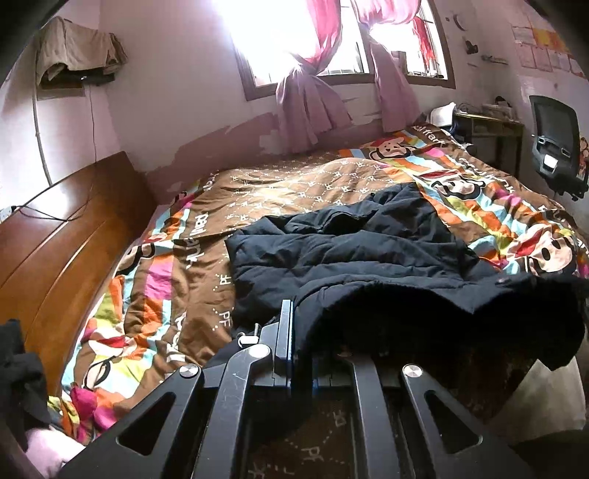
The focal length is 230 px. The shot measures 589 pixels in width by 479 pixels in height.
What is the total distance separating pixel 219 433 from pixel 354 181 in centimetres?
82.6

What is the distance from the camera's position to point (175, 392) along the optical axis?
0.163 ft

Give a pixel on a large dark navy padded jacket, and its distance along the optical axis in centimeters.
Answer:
(353, 254), 39.3 centimeters

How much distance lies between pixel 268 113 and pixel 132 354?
4.612 ft

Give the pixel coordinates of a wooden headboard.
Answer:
[63,243]

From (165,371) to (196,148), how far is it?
1.322 meters

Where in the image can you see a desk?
(490, 133)

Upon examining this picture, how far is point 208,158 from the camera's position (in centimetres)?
130.9

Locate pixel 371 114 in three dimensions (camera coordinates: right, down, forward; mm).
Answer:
(536, -942, 1318)

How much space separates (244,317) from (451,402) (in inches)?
13.54

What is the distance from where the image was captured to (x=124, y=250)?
2.936ft

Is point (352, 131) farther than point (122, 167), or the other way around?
point (352, 131)

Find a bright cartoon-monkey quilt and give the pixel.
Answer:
(497, 206)

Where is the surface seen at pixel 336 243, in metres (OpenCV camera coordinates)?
(0.077, -0.011, 0.419)

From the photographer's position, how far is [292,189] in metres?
0.825

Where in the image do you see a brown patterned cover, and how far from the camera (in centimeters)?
(313, 184), 82.1 centimeters

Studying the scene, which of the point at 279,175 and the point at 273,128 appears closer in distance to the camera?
the point at 279,175

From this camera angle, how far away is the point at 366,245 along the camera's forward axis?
0.399m

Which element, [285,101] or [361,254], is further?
[285,101]

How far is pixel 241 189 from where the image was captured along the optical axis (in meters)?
1.010

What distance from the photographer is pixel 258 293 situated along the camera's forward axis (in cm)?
35.4

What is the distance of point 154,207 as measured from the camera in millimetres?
1316
